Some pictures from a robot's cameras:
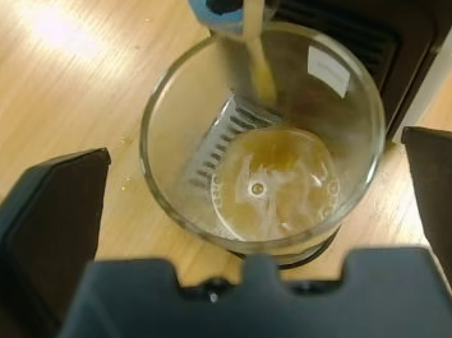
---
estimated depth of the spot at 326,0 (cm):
11.0
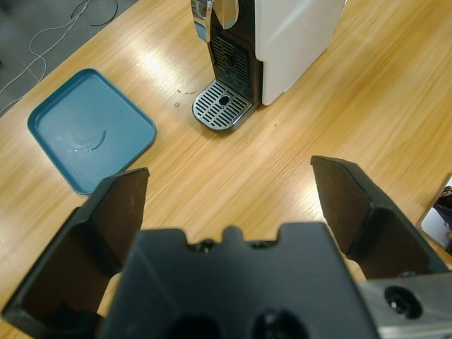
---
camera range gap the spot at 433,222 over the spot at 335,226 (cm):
16.9
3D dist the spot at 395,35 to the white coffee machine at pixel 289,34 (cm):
26.9
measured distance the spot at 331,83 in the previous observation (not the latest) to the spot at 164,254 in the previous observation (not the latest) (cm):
13.8
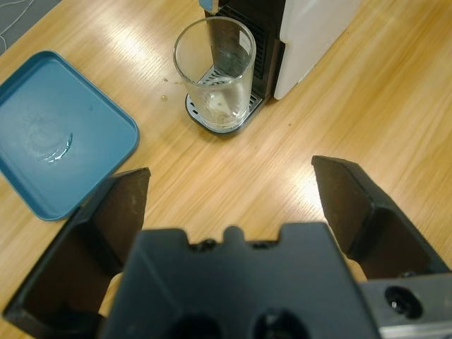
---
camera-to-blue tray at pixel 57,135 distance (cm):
29.1
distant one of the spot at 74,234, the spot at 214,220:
spot at 214,220
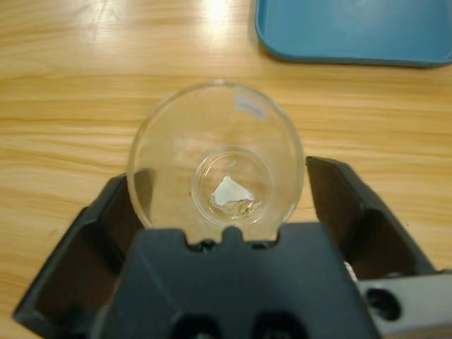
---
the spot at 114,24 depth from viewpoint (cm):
20.3
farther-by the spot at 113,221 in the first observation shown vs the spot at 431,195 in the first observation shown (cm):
12.8
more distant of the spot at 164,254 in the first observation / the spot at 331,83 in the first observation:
spot at 164,254 in the first observation
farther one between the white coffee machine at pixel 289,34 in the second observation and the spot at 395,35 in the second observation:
spot at 395,35 in the second observation
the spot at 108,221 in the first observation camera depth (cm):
22.9
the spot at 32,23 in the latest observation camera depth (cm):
22.0
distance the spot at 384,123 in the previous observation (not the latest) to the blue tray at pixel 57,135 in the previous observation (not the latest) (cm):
44.6
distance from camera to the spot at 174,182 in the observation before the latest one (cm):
27.2
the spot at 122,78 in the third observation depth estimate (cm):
30.8
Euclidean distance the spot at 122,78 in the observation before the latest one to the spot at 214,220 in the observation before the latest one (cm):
25.0
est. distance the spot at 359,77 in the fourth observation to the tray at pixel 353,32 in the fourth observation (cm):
3.9
